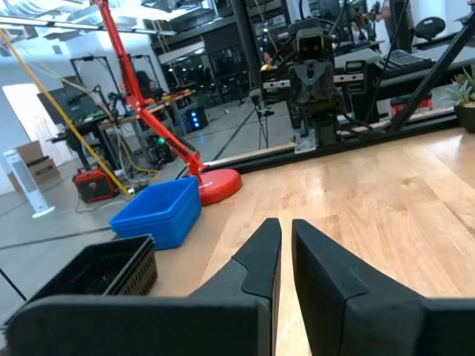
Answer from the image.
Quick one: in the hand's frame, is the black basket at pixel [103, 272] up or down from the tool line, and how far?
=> Down by 228 millimeters.
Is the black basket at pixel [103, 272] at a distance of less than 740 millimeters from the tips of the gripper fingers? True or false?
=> True.
